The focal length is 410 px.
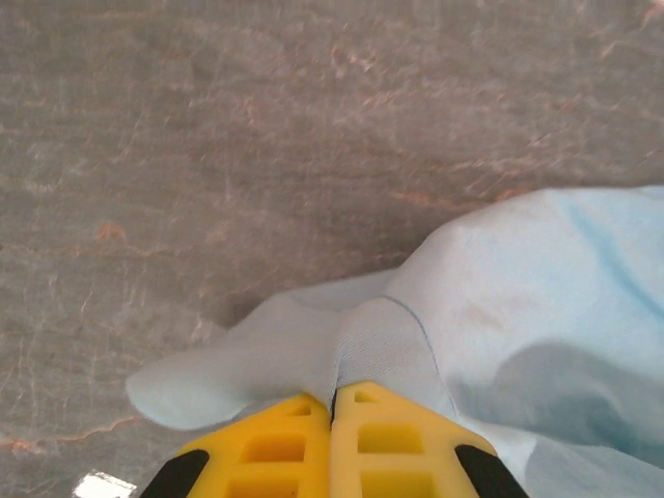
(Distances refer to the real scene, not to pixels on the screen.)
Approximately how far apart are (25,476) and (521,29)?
21.03 inches

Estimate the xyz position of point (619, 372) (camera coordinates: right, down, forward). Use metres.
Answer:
(0.228, 0.096, 0.315)

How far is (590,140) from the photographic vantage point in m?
0.38

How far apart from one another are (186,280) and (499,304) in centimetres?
23.1

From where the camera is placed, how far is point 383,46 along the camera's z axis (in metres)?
0.35

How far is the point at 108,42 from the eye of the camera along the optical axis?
0.31m

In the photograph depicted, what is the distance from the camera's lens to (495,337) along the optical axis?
11.84 inches

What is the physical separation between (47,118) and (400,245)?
0.927 ft

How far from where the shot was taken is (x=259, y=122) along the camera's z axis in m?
0.32

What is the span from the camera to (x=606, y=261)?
1.056ft

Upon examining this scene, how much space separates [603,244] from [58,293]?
1.342 ft

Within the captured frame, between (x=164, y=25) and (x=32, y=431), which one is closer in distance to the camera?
(x=32, y=431)

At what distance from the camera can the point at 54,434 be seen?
26.6cm

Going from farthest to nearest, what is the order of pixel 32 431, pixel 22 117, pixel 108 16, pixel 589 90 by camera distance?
pixel 589 90 → pixel 108 16 → pixel 22 117 → pixel 32 431

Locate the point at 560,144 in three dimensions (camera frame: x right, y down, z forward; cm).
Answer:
(21.5, -9.7, 37.2)

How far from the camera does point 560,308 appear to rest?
313 mm

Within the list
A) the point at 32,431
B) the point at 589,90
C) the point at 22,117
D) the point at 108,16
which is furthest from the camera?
the point at 589,90

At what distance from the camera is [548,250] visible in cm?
31.1

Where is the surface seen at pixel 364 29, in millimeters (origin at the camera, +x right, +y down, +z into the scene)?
(33, -193, 355)

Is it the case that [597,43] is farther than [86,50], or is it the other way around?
[597,43]

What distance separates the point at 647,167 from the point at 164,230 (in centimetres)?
43.9

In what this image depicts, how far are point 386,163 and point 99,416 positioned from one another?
28.2 cm

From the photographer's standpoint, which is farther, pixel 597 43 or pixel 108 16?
pixel 597 43
